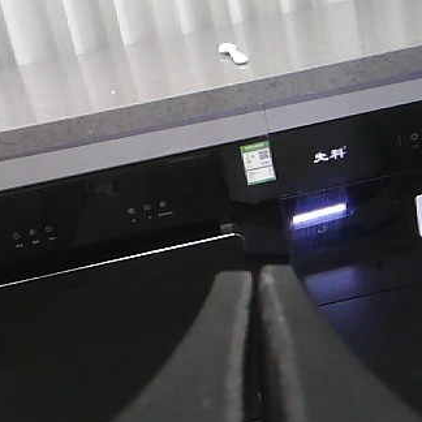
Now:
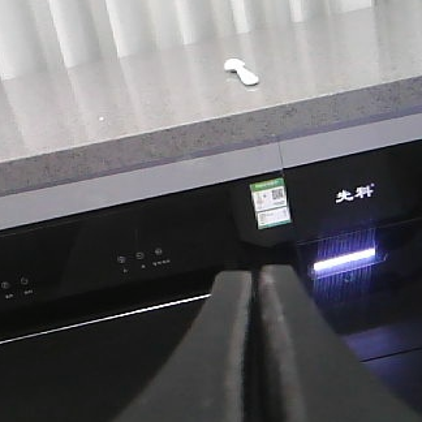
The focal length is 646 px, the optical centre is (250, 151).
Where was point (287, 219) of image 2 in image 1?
[272, 177]
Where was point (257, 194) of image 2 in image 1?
[246, 155]
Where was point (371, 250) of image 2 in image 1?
[342, 205]
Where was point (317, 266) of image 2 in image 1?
[296, 219]
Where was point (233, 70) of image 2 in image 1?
[226, 53]
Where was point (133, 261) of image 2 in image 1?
[141, 212]
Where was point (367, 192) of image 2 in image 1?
[340, 153]
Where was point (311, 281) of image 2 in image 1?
[291, 232]
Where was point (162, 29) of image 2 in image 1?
[163, 19]
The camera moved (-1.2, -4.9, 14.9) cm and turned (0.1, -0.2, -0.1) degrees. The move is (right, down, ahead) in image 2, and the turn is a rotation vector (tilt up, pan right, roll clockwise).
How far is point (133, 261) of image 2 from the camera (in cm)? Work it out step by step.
Same point in image 1: (141, 212)
Lens distortion: small
Without the rotation = (141, 212) rotated by (-0.1, 0.2, 0.1) degrees = (143, 213)
Parallax in y = 213 - 261 = -48 px
Pixels from centre = 213 - 151 = 62 px
Depth = (focal length · move down - pixels from centre · move ahead) / parallax = (646 · (-4.9) - 62 · 14.9) / (-48) = (-3165.4 - 923.8) / (-48) = -4089.2 / (-48) = 85.2 cm
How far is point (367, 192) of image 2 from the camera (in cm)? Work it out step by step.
Same point in image 1: (340, 153)
Lens distortion: small
Without the rotation = (340, 153) rotated by (-0.1, 0.2, 0.1) degrees = (342, 154)
Parallax in y = 154 - 192 = -38 px
Pixels from centre = 154 - 151 = 3 px
Depth = (focal length · move down - pixels from centre · move ahead) / parallax = (646 · (-4.9) - 3 · 14.9) / (-38) = (-3165.4 - 44.7) / (-38) = -3210.1 / (-38) = 84.5 cm
